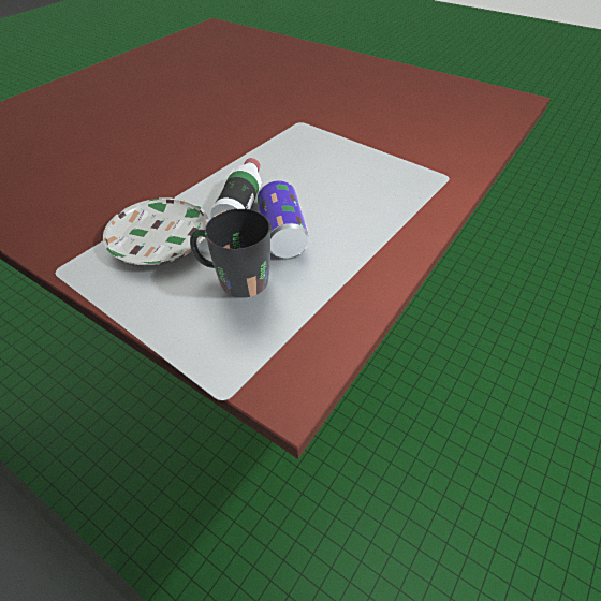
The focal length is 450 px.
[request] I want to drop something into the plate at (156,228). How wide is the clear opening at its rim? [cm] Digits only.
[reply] 15.7
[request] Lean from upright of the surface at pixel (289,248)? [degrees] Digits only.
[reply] 0
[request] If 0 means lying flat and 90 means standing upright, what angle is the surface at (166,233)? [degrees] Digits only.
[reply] 0
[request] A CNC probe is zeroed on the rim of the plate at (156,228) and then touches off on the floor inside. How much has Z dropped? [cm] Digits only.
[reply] 1.5
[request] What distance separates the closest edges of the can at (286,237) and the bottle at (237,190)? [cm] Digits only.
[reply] 0.9
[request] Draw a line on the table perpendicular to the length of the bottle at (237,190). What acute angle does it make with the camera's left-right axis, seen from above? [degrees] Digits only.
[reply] 10
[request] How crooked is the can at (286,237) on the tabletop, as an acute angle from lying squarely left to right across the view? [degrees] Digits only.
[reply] 80
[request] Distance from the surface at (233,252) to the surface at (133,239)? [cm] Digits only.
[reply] 24.1
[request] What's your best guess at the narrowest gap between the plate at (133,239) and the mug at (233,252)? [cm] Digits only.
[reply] 3.4
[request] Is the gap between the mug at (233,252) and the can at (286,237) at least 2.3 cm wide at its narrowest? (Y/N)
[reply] N
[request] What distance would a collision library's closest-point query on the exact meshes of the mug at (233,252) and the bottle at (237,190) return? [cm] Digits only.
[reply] 6.7
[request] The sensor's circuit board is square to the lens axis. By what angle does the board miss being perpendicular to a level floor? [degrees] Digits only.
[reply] 48
